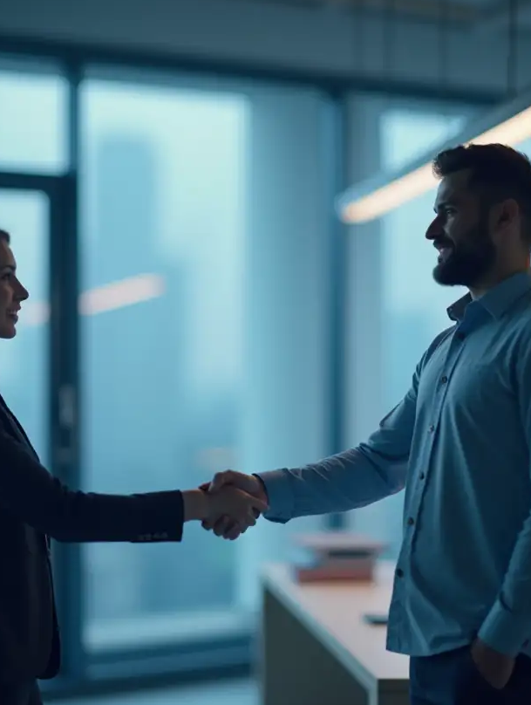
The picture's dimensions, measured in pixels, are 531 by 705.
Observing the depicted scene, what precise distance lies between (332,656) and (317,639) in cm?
9

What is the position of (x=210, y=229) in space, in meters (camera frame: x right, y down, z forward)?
(-0.26, -0.57, 5.38)

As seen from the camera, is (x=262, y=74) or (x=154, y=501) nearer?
(x=154, y=501)

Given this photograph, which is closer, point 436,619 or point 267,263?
point 436,619

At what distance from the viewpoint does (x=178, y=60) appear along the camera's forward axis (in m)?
5.13

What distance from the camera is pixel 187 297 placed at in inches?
209

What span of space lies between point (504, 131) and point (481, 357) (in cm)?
157

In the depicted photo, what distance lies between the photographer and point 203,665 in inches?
205

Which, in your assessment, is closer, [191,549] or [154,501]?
[154,501]

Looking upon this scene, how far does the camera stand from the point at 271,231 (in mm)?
5460

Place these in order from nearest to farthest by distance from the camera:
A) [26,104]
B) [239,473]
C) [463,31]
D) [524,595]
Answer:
[524,595] < [239,473] < [26,104] < [463,31]

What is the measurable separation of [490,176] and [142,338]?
3.33 metres

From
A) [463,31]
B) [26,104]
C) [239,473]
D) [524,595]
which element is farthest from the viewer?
[463,31]

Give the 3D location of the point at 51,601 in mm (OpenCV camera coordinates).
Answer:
(-378, 440, 2004)

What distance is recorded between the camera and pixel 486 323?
2.02 meters

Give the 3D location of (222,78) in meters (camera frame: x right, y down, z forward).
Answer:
(-0.20, -1.25, 5.29)

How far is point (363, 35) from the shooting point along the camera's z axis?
5.58 metres

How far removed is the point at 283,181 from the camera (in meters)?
5.48

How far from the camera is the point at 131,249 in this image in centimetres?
516

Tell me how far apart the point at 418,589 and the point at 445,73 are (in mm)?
4269

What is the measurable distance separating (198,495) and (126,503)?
201 mm

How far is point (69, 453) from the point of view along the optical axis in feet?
16.1

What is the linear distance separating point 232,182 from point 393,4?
1.09 meters
